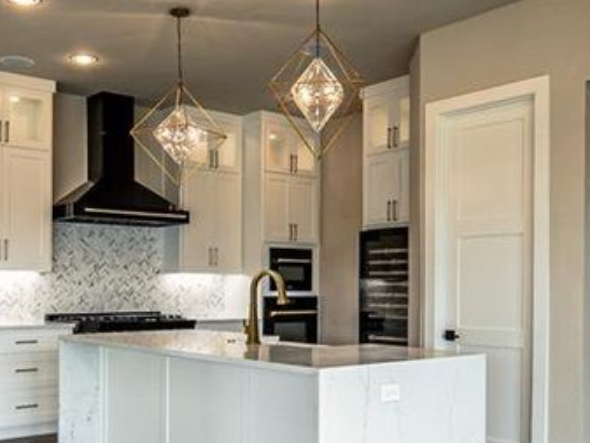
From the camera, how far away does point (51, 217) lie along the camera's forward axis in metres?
5.72

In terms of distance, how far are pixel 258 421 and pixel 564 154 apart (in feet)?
7.64

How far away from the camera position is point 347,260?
22.8 feet

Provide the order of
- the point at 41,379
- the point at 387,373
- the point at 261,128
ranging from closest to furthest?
the point at 387,373, the point at 41,379, the point at 261,128

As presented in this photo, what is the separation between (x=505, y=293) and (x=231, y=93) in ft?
9.95

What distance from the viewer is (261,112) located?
687cm

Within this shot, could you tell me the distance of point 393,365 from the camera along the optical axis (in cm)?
282

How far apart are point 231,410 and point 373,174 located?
305 centimetres

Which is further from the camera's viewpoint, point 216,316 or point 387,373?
point 216,316

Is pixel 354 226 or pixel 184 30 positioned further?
pixel 354 226

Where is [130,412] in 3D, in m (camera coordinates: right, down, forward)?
(-1.01, 1.17, 4.14)

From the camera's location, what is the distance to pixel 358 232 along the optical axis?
6.80 meters

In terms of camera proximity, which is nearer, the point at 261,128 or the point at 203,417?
the point at 203,417

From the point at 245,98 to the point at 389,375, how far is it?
407 centimetres

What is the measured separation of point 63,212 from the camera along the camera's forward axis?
5.67 m

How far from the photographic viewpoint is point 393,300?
5641 mm

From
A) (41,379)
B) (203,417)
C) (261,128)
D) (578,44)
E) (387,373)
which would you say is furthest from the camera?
(261,128)

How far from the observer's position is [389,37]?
493 centimetres

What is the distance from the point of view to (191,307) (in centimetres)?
692

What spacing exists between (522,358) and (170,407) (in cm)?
210

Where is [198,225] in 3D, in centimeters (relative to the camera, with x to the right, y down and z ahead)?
(-92, 5, 656)

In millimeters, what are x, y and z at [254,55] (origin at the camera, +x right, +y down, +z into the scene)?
(-316, -1180, 5265)

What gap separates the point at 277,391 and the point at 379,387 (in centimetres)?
47
